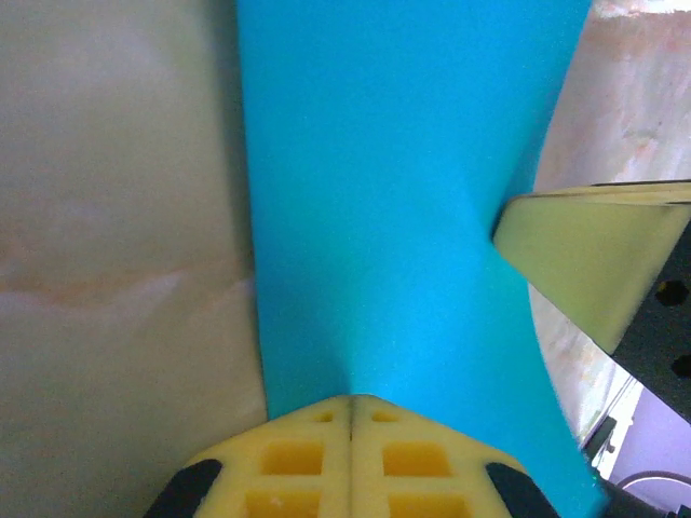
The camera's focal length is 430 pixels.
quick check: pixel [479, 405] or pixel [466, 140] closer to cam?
Pixel [466, 140]
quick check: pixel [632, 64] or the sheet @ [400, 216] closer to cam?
The sheet @ [400, 216]
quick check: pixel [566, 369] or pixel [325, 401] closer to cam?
Pixel [325, 401]
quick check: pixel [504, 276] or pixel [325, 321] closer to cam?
Pixel [325, 321]
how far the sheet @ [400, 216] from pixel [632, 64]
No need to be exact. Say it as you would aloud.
Fourteen centimetres
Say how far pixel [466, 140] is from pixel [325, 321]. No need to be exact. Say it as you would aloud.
Five centimetres
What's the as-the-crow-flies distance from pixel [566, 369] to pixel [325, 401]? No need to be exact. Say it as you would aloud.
Twenty centimetres
